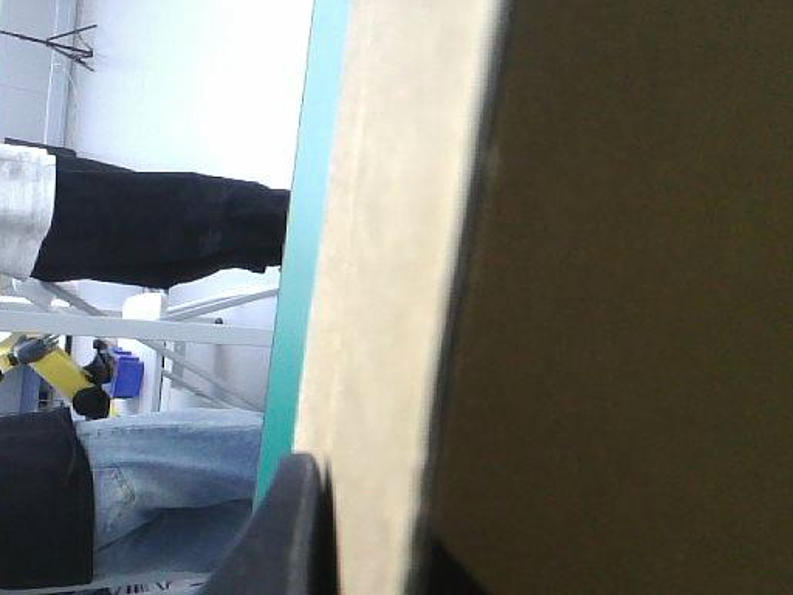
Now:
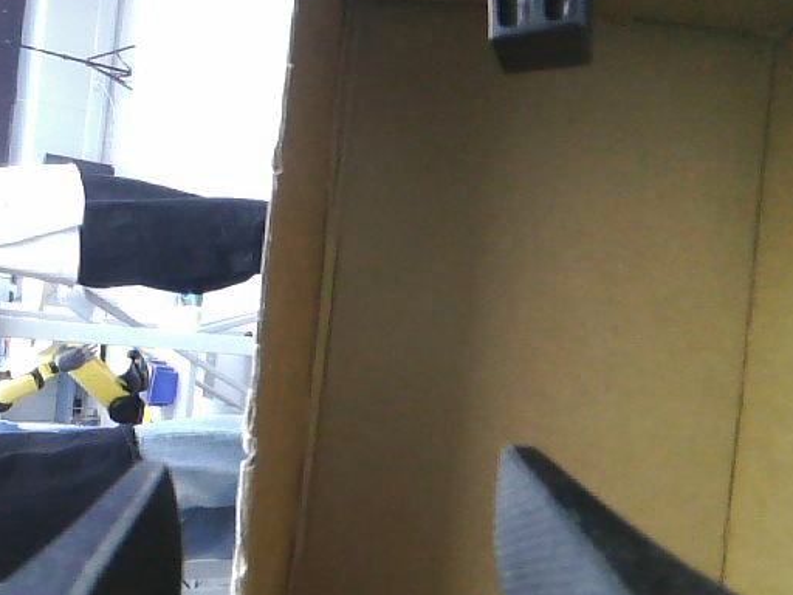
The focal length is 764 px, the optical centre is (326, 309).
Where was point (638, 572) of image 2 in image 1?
on the gripper
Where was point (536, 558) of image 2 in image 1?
on the gripper
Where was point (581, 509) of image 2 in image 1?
on the gripper
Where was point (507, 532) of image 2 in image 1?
on the gripper
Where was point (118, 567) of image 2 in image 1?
on the gripper
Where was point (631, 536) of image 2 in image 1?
on the gripper
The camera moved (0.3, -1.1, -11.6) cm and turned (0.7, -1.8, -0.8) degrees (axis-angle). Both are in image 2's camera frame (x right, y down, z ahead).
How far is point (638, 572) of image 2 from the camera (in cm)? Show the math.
Same point in image 1: it moves with the camera, so can't triangulate
Depth: about 8.1 cm
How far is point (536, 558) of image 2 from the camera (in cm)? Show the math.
Same point in image 1: it moves with the camera, so can't triangulate
Depth: about 10.0 cm
